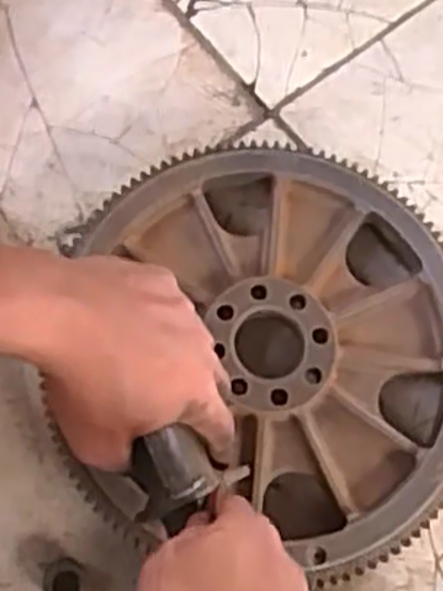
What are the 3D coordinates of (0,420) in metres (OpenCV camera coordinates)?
(-0.164, 0.092, 0.680)

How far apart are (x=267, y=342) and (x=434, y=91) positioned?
27.9 centimetres

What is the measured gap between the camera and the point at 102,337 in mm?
396

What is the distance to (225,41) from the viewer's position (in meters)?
0.790

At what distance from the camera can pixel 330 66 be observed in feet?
2.623

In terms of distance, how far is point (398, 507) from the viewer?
64.2 centimetres

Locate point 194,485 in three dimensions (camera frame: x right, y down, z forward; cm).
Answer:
(-1.3, 8.8, 43.7)

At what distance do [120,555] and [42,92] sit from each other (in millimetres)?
381

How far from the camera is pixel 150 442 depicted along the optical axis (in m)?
0.441

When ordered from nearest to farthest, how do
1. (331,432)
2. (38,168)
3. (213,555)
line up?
(213,555), (331,432), (38,168)

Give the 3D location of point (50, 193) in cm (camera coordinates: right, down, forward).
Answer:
(-14.1, -8.4, 73.4)

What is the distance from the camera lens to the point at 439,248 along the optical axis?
2.292 feet

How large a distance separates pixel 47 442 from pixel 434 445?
28.0 centimetres

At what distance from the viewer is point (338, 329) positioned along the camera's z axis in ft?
2.229

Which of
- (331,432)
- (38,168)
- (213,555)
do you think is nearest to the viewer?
(213,555)

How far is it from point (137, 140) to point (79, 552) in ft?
1.076

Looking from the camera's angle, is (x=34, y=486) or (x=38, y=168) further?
(x=38, y=168)

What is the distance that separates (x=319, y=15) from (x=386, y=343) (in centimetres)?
32.3

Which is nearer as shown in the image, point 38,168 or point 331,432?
point 331,432

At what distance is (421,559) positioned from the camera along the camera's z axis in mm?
681

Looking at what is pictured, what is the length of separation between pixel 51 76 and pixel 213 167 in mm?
183

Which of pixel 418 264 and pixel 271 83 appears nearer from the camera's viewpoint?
pixel 418 264

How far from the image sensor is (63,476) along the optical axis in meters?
0.669
